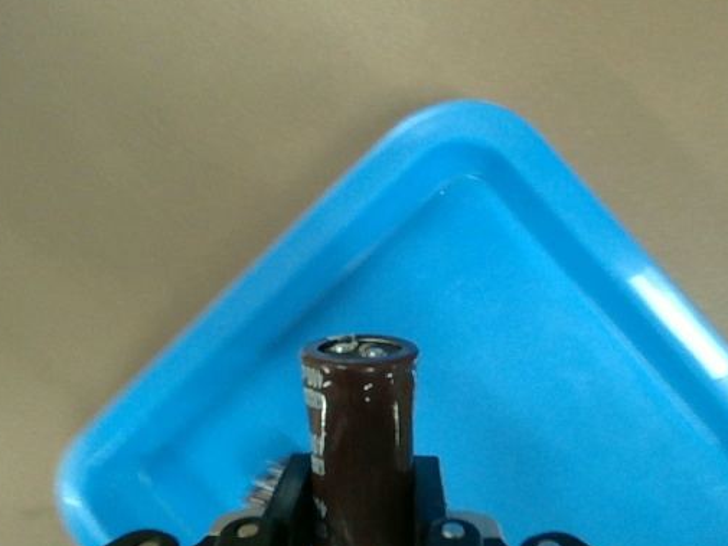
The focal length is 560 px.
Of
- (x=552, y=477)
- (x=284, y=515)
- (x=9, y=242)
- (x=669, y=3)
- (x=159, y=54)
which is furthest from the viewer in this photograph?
(x=9, y=242)

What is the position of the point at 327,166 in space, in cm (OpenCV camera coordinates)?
(-1.5, -4.5, 24.3)

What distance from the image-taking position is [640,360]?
21.9 cm

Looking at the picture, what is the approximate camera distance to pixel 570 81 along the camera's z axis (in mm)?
218

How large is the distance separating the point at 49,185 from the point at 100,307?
0.205 ft

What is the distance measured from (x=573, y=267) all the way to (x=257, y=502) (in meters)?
0.162

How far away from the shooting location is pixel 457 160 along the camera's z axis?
8.44 inches

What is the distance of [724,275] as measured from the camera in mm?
211

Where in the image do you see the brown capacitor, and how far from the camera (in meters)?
(361, 461), 0.128 meters

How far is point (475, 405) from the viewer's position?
0.774 feet

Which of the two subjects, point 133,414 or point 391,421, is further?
point 133,414

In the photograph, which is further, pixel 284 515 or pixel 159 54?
pixel 159 54

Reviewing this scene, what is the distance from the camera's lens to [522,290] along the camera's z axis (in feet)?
0.745

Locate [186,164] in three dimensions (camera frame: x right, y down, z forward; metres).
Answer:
(-0.079, -0.048, 0.258)

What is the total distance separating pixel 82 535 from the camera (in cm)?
25.0

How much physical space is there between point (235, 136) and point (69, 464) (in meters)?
0.160

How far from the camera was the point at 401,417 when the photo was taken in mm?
130

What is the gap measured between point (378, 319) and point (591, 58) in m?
0.135
